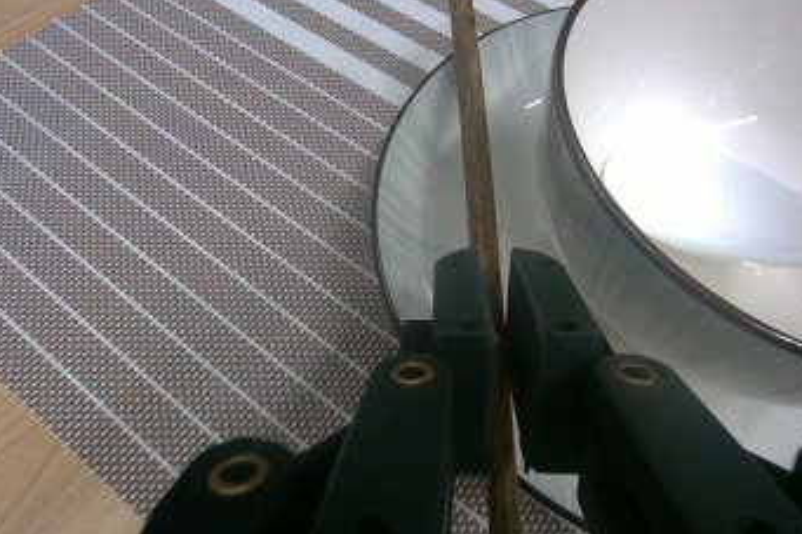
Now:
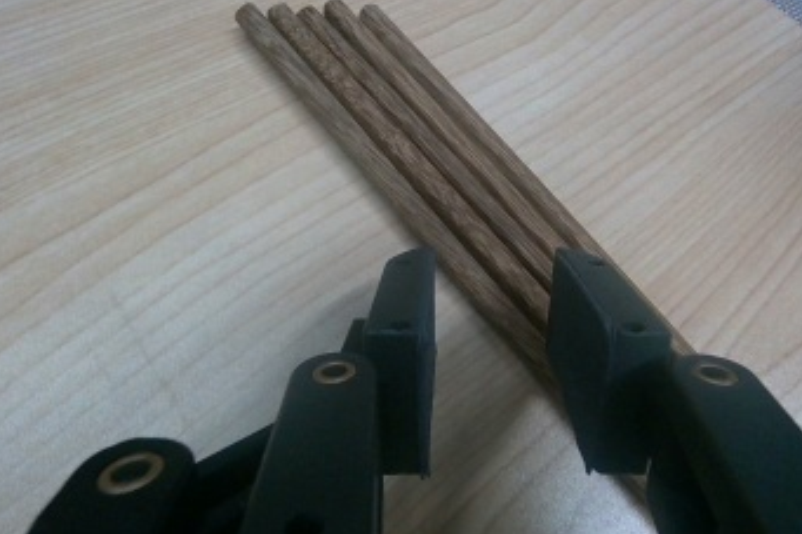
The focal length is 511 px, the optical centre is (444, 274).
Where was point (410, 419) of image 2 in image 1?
on the gripper
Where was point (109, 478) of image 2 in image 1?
on the gripper
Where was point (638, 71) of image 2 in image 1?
out of view
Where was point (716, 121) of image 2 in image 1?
out of view
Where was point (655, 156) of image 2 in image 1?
out of view
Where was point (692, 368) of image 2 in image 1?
on the gripper
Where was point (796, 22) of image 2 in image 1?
out of view
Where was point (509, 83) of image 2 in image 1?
out of view
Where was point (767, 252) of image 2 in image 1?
out of view
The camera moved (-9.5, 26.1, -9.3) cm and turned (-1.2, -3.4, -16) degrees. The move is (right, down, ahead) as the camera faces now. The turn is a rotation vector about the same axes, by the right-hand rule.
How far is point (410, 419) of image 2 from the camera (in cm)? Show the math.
Same point in image 1: it moves with the camera, so can't triangulate
Estimated depth ≈ 7.6 cm
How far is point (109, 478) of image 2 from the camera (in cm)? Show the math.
Same point in image 1: it moves with the camera, so can't triangulate
Estimated depth ≈ 5.7 cm
